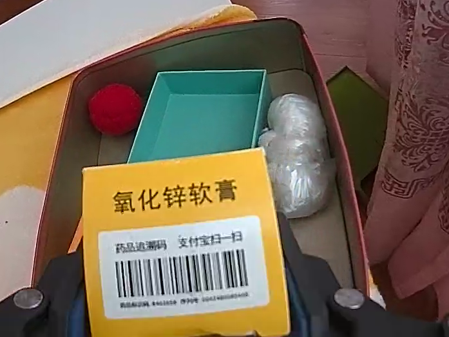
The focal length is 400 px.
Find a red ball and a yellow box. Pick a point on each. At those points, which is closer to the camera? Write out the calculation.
Red ball: at (114, 107), depth ~ 29.3 cm
Yellow box: at (181, 238), depth ~ 8.1 cm
Compare the depths: 8.1 < 29.3
Closer to the camera: yellow box
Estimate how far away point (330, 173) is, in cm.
22.0
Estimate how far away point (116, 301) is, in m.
0.08
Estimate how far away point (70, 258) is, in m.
0.09
